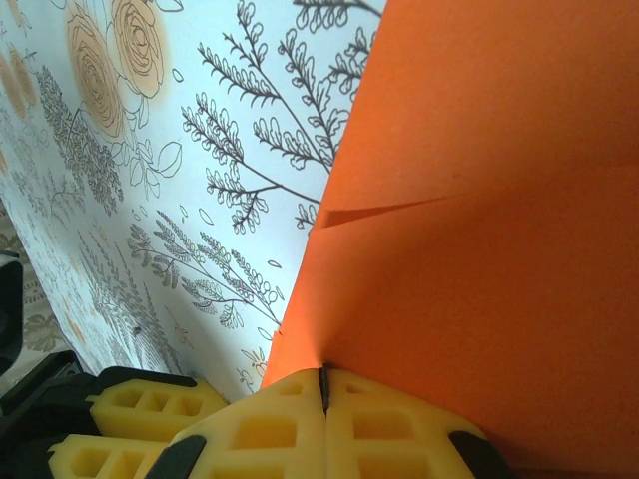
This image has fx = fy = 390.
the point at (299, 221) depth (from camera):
0.081 metres
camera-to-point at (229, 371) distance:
0.142 metres
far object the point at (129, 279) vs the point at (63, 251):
the point at (63, 251)
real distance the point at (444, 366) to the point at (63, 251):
0.334 metres
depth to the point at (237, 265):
0.107 metres
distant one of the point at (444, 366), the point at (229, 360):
the point at (229, 360)
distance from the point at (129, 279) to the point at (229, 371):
0.086 metres
